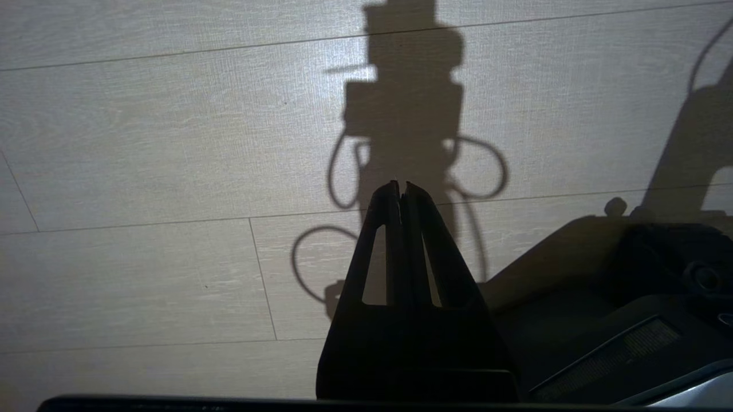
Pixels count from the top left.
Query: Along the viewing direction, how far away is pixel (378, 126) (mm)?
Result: 419 mm
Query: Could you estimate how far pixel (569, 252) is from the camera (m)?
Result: 0.471 m
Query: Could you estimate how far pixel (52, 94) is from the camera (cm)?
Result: 41.8 cm
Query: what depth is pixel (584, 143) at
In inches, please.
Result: 16.6 in
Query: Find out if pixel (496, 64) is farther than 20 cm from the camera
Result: yes
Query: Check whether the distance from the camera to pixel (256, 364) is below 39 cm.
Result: no
